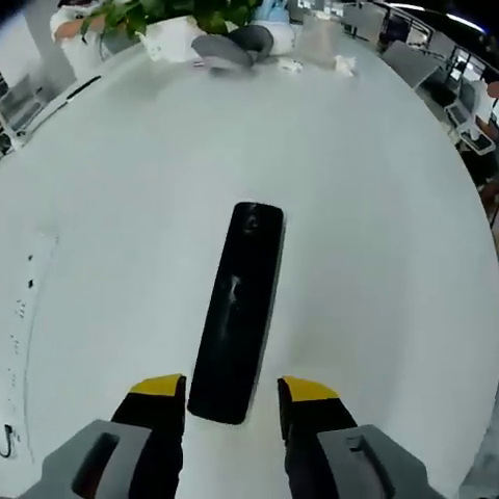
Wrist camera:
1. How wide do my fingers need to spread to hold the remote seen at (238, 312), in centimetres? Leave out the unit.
4.1
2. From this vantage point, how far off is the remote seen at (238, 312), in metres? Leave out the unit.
0.137
